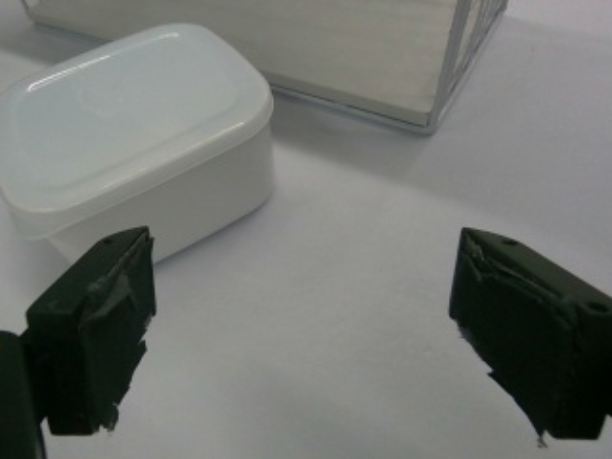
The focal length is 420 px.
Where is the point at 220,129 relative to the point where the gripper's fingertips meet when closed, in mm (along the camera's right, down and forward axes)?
(-34, -49, 61)

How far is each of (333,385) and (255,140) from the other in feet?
0.36

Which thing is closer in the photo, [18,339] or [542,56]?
[18,339]

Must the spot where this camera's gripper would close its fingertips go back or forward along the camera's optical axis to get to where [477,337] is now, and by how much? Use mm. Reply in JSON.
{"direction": "back", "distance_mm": 23}

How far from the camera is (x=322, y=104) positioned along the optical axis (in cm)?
27.7

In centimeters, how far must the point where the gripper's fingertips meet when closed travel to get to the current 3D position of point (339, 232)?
10.8

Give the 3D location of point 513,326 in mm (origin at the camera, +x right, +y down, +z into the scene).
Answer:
(38, 18, 80)

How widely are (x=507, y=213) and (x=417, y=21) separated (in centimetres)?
17.0

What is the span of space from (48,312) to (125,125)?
5.33 inches

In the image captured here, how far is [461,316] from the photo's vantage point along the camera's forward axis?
0.310 feet

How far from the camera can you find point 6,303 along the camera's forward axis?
20.0 centimetres

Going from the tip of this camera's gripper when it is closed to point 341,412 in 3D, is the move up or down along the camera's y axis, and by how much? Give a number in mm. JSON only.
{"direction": "down", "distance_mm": 66}

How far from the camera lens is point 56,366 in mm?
62

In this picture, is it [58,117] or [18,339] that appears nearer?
[18,339]

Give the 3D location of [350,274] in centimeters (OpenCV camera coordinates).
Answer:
(2.1, 2.2, 20.4)

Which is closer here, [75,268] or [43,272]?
[75,268]

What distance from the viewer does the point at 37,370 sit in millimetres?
62

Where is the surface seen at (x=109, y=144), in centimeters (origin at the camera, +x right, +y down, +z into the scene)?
(-8.3, -3.6, 16.9)

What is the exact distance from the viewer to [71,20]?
35.2 centimetres

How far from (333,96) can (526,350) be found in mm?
221

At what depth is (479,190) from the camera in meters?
0.23

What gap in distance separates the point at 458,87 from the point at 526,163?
0.07 metres

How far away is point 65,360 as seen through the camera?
2.45 inches

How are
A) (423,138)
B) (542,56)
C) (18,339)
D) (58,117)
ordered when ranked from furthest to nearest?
(542,56), (423,138), (58,117), (18,339)

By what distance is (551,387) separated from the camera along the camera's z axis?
0.236 feet

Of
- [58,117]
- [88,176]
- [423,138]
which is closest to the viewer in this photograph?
[88,176]

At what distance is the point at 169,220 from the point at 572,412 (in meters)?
0.16
